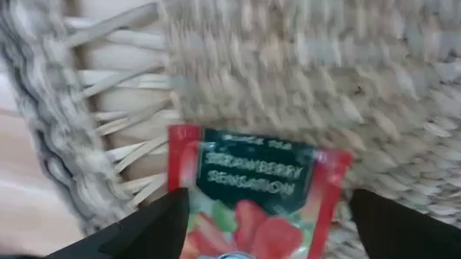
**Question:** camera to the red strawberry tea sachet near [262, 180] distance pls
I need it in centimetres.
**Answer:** Approx. 9.9 cm

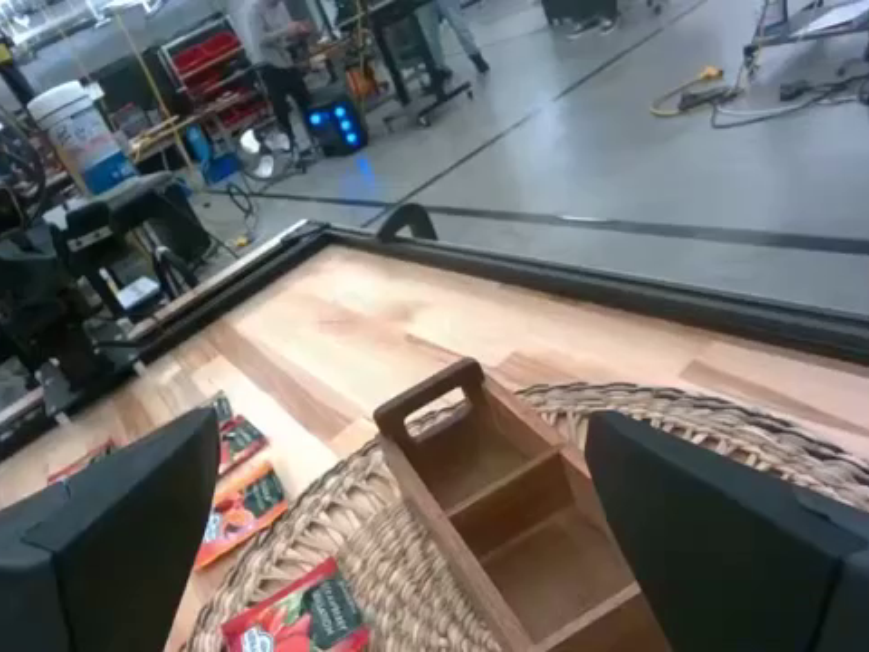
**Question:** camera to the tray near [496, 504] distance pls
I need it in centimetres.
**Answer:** Approx. 27.9 cm

